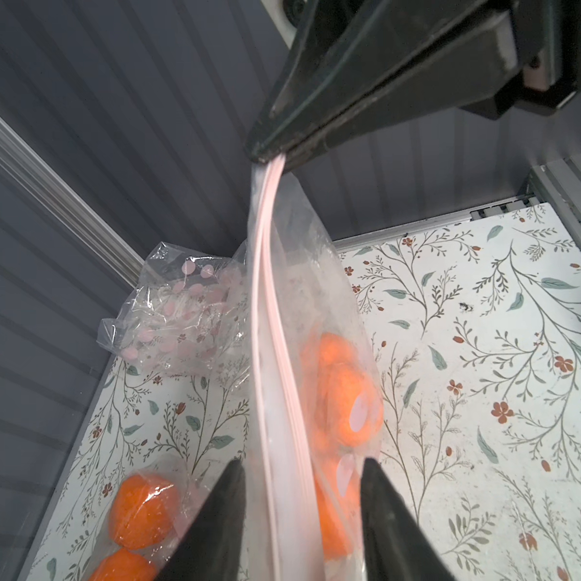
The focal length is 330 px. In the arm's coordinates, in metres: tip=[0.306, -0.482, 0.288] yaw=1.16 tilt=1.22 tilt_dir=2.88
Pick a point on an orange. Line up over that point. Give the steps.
Orange: at (146, 503)
Where the gripper would land: (300, 474)
Offset right in the image ≈ -0.247 m
Offset up in the image ≈ 0.042 m, after correcting for the viewing angle (in raw pixels, the point is below the landing spot)
Image right, in the arm's axes = (cos(yaw), sin(yaw)) = (cos(1.16), sin(1.16)) = (0.399, 0.917)
Image up, in the arm's axes = (-sin(yaw), cos(yaw)) = (-0.917, 0.399)
Move = offset right × image right + offset up × image up = -0.247 × (0.399, 0.917) + 0.042 × (-0.917, 0.399) = (-0.137, -0.210) m
New position = tip + move = (0.306, -0.482) + (-0.137, -0.210) = (0.169, -0.692) m
Distance to move = √((-0.137)² + (-0.210)²) = 0.251 m
Lined up already (within 0.02 m)? 0.251 ≥ 0.02, so no
